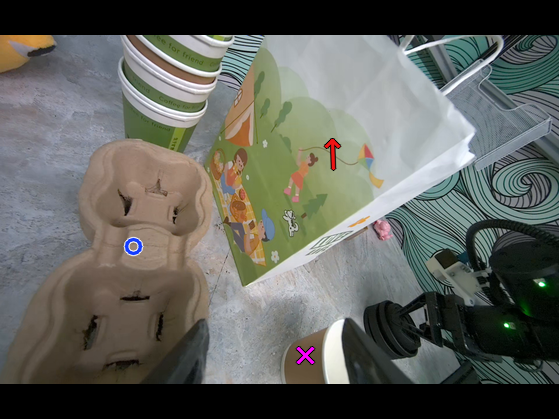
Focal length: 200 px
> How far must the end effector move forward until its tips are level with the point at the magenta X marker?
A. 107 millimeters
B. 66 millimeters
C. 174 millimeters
B
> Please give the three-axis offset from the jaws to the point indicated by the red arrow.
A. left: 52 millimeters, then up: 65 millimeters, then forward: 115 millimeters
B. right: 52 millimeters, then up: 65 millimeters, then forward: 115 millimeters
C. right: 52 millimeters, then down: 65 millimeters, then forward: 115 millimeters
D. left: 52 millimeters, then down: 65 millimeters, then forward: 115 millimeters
B
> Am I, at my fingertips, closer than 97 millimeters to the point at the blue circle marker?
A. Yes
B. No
B
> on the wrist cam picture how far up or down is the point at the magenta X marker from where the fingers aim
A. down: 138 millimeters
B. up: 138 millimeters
A
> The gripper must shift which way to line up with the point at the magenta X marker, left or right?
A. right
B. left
A
